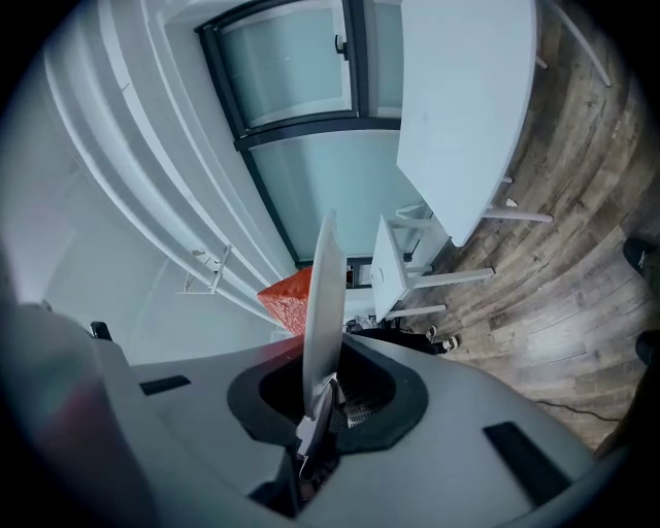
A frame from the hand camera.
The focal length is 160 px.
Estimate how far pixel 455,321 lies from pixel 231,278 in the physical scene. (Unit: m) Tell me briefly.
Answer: About 2.10 m, straight-line.
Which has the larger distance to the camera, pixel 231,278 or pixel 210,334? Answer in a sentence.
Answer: It's pixel 210,334.
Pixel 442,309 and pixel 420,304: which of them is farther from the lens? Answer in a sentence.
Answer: It would be pixel 420,304.
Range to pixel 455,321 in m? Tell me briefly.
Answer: Close to 1.20 m.
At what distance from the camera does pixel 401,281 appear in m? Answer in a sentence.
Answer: I'd say 0.80 m.
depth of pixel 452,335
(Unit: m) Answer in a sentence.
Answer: It's about 1.22 m away.
